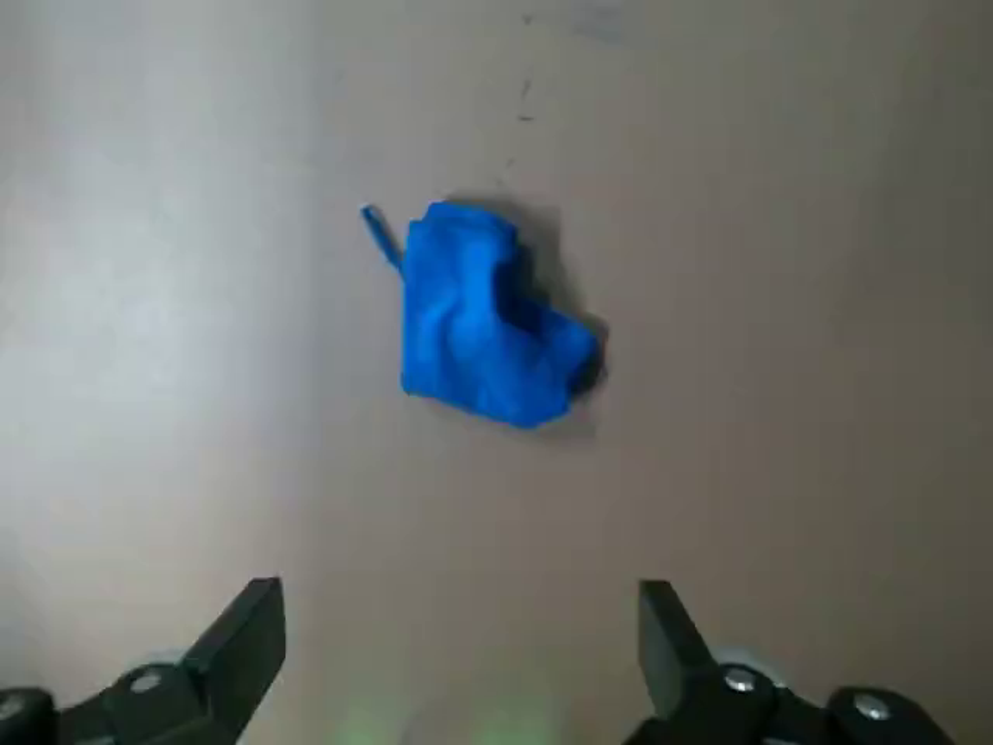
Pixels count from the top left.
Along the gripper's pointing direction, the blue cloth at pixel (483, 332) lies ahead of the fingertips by 235 millimetres.
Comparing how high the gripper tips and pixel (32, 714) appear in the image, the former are higher.
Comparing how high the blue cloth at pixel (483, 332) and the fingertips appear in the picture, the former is higher.
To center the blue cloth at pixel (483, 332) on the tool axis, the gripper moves 2 millimetres left and 55 millimetres up.
